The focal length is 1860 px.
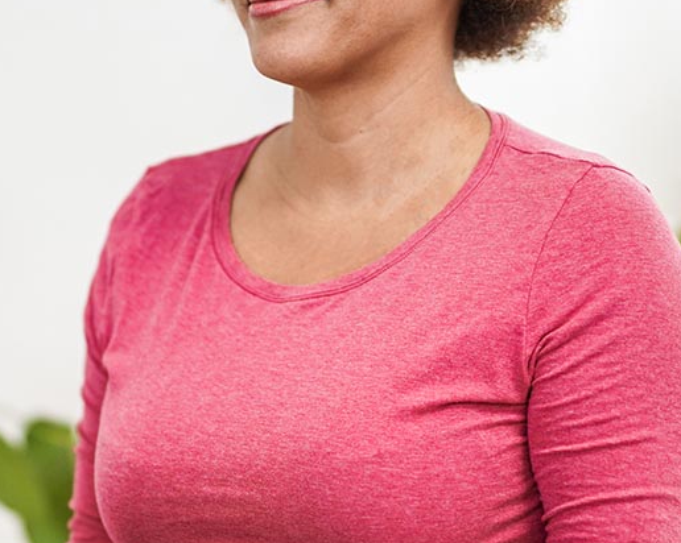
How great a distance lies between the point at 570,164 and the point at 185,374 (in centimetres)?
30

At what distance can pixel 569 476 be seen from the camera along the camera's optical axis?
1.16 m

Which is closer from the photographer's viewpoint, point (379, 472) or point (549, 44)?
point (379, 472)

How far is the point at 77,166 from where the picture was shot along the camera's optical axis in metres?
3.15

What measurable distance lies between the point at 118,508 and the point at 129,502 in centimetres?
2

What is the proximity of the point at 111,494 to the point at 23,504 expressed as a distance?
1098 mm

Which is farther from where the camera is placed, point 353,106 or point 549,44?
point 549,44

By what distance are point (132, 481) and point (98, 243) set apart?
188cm

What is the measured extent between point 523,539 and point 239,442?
194 mm

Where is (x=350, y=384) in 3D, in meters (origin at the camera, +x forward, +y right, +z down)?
(1.21, 0.01, 0.07)

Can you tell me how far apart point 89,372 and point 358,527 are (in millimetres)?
383

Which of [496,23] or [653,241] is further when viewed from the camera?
[496,23]

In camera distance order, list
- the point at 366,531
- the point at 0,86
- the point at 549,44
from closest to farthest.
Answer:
the point at 366,531
the point at 549,44
the point at 0,86

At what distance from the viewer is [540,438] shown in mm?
1184

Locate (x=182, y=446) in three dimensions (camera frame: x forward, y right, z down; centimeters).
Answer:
(126, -11, 12)

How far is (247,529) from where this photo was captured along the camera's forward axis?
123 cm

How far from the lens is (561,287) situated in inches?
46.9

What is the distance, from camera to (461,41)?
4.84 ft

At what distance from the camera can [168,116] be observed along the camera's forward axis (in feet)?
10.0

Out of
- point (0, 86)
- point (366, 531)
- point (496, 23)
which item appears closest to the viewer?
point (366, 531)

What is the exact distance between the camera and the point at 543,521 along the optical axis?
3.96 ft

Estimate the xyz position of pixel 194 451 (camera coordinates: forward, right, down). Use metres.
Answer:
(1.25, -0.10, 0.12)

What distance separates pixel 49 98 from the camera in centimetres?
317
